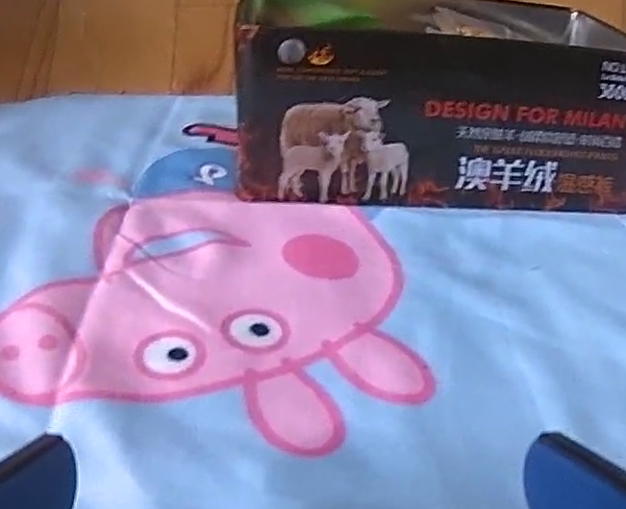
What's the distance to the spot at pixel (326, 51) from the camera position in mm? Answer in JSON. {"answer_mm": 299}
How far does the camera sit from the spot at pixel (121, 192) in mm? Answer in JSON. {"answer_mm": 336}
Is it the spot at pixel (83, 117) or the spot at pixel (478, 228) that's farther from the camera? Answer in JSON. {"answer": "spot at pixel (83, 117)"}
depth from camera for the spot at pixel (137, 336)
[mm] Answer in JSON. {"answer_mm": 247}
Please report the distance between the lens and the spot at pixel (91, 97). [mm] Answer in JSON. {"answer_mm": 456}
Give the depth of the spot at pixel (340, 394) relative to the camera. [mm] Answer in JSON. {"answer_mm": 228}
